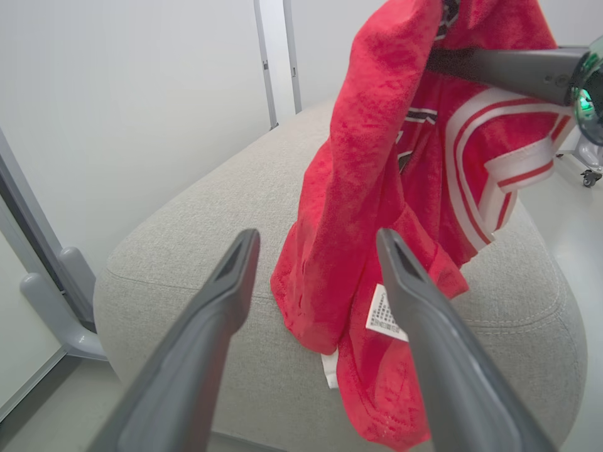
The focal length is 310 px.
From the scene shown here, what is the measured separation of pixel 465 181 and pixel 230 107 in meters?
1.09

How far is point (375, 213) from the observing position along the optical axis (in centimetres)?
17.5

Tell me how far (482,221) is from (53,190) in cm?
70.9

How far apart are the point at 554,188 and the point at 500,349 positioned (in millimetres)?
1183

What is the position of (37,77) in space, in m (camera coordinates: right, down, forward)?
(-0.462, -0.260, 0.543)

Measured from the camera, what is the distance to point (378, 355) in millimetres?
199

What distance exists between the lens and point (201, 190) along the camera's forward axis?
498mm

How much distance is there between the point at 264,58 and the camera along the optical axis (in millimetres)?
1340

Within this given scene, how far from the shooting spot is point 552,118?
5.67 inches

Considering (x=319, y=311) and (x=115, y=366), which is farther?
(x=115, y=366)

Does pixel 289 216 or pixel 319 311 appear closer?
pixel 319 311

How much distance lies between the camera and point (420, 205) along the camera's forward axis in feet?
0.65

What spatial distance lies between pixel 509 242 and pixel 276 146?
0.46 metres

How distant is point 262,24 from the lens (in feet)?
4.22

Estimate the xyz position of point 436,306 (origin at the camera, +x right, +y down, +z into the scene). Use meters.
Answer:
(0.032, 0.019, 0.070)

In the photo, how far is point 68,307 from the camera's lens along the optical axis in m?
0.64

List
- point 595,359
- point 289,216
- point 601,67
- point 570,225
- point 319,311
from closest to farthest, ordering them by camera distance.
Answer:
point 601,67, point 319,311, point 289,216, point 595,359, point 570,225

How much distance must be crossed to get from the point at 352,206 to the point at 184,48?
3.109 ft

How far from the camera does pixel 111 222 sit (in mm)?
716

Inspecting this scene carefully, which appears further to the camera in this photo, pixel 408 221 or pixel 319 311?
pixel 319 311

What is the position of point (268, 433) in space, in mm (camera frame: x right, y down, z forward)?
(-37, 241, 361)

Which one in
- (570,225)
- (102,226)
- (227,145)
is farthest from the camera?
(227,145)

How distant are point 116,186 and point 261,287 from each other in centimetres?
58.0
